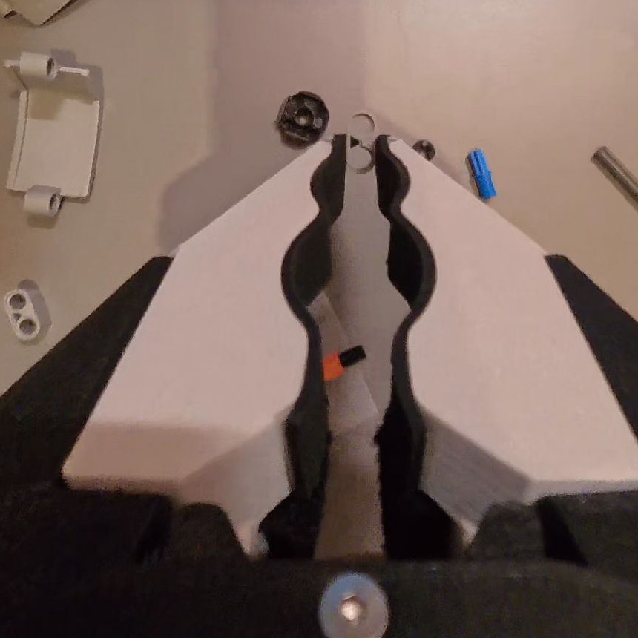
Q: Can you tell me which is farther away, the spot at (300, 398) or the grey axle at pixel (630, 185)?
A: grey axle at pixel (630, 185)
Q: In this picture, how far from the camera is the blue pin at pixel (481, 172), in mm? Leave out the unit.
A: 182
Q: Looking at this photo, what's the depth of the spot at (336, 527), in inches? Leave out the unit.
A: 8.2
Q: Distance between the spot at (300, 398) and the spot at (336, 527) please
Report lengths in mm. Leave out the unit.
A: 143
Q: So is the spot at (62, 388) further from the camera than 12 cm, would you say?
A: no
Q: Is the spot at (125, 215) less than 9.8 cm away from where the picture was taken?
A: no
